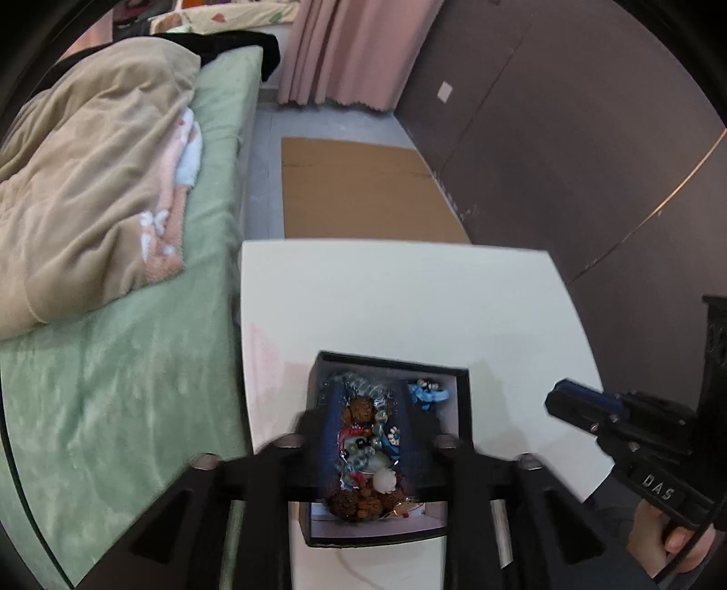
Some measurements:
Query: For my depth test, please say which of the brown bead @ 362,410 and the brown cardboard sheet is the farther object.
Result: brown cardboard sheet
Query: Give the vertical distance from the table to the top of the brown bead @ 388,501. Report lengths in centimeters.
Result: 2.7
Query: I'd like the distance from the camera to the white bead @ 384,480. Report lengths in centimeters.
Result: 16.3
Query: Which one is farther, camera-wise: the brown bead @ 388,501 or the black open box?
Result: brown bead
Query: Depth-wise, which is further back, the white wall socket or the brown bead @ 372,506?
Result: white wall socket
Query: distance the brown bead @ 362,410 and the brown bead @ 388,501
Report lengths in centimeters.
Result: 6.9
